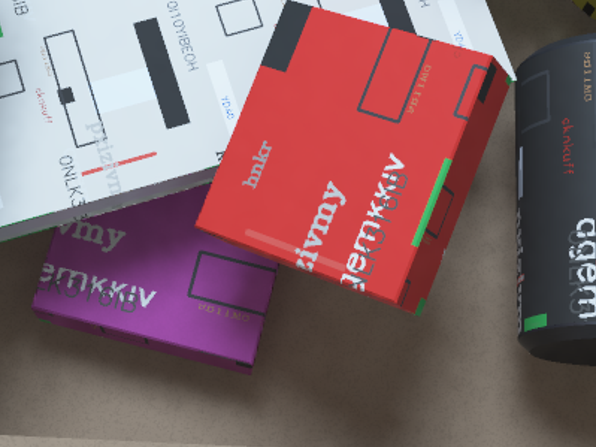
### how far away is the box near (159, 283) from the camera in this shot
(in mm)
533 mm

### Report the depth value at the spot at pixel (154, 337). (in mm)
528 mm

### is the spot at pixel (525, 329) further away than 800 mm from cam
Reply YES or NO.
NO

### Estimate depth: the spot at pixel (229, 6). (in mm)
521 mm

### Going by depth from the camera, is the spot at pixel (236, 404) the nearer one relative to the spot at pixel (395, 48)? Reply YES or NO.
NO

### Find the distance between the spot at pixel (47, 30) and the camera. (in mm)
511 mm

